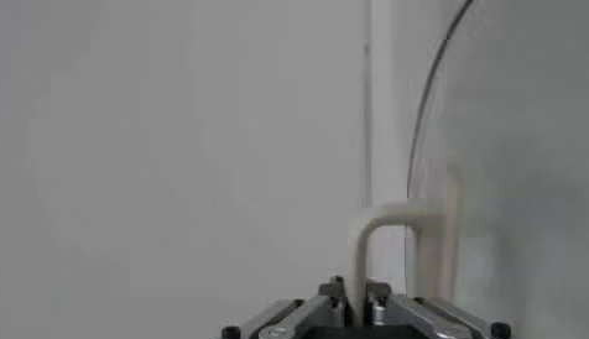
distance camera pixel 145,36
about 49.7 cm
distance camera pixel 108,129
about 51.3 cm
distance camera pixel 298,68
about 50.9 cm
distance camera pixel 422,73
about 32.1 cm
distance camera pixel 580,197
about 15.1 cm
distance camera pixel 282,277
about 55.0 cm
